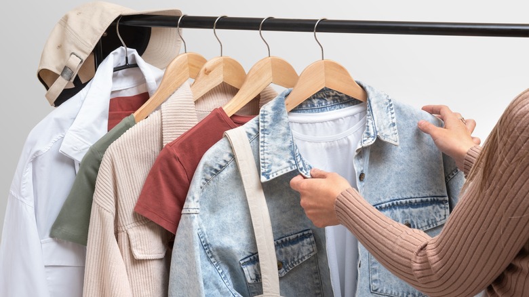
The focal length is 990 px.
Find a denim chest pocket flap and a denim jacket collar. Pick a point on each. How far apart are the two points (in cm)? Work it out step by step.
Denim chest pocket flap: at (283, 254), depth ~ 189.5 cm
Denim jacket collar: at (285, 146), depth ~ 186.3 cm
Gap across the image ~ 20.8 cm
Depth gap = 189.5 - 186.3 = 3.2 cm
Total distance = sqrt(gap across the image**2 + depth gap**2) = sqrt(20.8**2 + 3.2**2) = 21.0 cm
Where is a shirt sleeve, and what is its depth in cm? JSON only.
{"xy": [79, 202], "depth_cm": 198.8}
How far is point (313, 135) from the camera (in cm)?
196.9
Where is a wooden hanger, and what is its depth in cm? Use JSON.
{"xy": [173, 78], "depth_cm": 208.9}
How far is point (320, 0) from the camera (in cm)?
271.1
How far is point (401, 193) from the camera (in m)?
1.926
